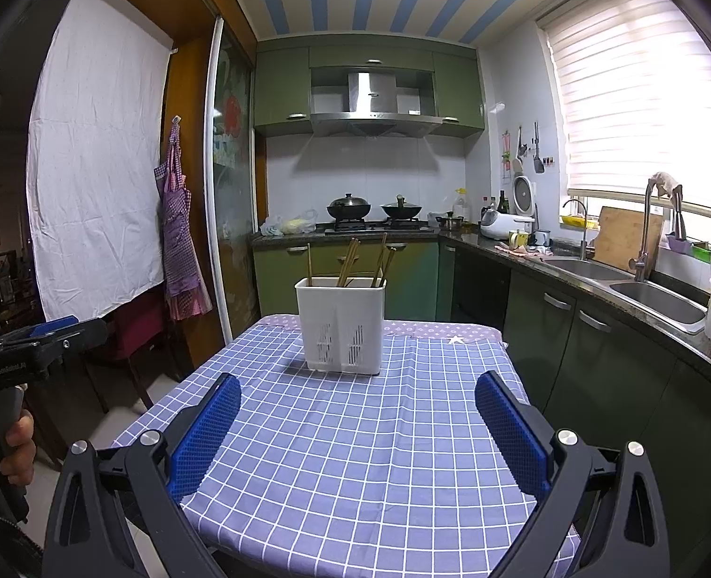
Query: The surface at <478, 430> and the surface at <547, 118>: distance?
Result: Around 1.84 metres, point to point.
Query: Is it the case that the surface at <205, 461> lies farther from the camera than the surface at <478, 430>?
Result: no
Query: Find the distance between the surface at <542, 177> and the surface at <441, 493>.
Result: My estimate is 1.85 metres.
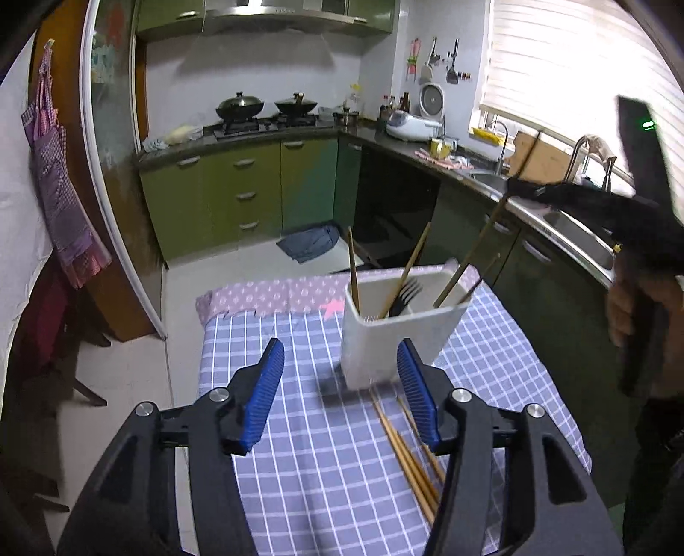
Query: The surface at <490, 306> and the surface at <454, 403>: distance?
Result: Around 0.51 metres, point to point.
Query: Is it the case that the surface at <490, 306> lies farther from the camera than the surface at <450, 185>?
Result: no
Query: Find the distance between the surface at <450, 185> and the surface at <204, 138>.
Result: My estimate is 1.42 metres.
